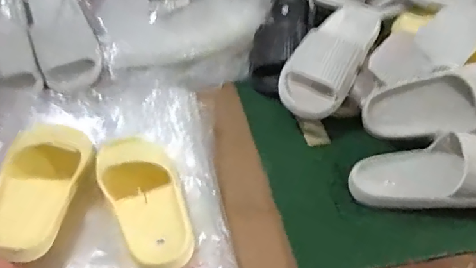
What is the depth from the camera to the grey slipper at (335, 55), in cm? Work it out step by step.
Opposite edges: (355, 5), (297, 117)
Real size across the view: about 21.0 cm
Size in pixels = sqrt((355 - 297)^2 + (117 - 5)^2) = 126 px
Focal length: about 470 px
Depth = focal length * real size / size in pixels = 470 * 21.0 / 126 = 78.3 cm
